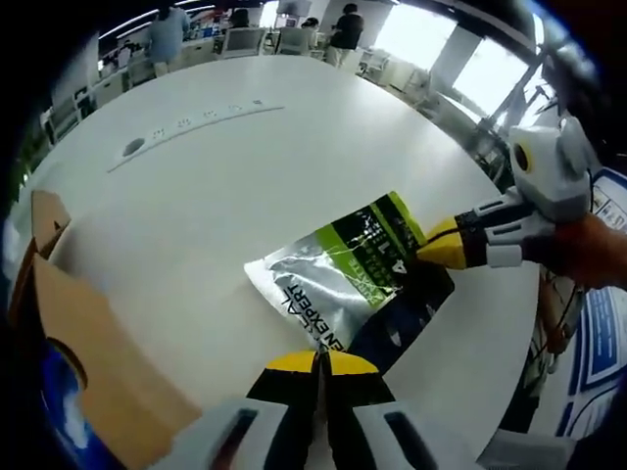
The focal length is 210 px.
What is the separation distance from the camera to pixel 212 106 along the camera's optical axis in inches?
9.30

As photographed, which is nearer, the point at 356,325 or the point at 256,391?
the point at 256,391

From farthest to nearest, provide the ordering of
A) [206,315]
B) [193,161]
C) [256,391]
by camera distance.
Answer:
[193,161] > [206,315] > [256,391]

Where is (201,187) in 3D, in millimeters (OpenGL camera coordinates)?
(-116, 65, -165)

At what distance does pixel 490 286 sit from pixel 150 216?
39.3 centimetres

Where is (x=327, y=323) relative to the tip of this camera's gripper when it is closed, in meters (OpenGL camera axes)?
(0.005, 0.006, -0.004)

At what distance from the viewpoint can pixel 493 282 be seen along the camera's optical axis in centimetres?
21.0

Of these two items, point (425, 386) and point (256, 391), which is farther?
point (425, 386)

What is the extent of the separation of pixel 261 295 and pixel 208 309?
4.0 cm

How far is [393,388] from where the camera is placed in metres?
0.127

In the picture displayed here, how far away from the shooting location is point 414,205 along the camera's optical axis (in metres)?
0.224

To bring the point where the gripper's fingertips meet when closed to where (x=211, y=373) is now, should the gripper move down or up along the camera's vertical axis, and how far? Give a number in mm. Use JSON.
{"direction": "down", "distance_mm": 28}

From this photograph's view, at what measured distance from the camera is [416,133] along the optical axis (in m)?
0.348

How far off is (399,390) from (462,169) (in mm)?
428

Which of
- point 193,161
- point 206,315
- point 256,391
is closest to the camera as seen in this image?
point 256,391

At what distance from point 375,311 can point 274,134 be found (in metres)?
0.232

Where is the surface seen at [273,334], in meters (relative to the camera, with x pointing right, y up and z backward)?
(-0.033, -0.053, -0.128)

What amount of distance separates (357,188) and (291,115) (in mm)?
170

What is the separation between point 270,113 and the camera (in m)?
0.250

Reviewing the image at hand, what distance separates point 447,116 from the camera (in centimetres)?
128.9

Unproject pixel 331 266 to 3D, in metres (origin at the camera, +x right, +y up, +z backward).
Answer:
(0.006, -0.009, -0.152)

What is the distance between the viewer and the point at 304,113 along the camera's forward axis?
0.268 metres

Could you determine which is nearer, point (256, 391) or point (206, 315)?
point (256, 391)

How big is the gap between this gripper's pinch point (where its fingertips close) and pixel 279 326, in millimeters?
28

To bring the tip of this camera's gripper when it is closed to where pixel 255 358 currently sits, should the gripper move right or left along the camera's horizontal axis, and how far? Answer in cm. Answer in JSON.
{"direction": "left", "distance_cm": 4.2}

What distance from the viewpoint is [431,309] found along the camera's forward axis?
16.2cm

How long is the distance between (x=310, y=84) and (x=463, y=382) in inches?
22.82
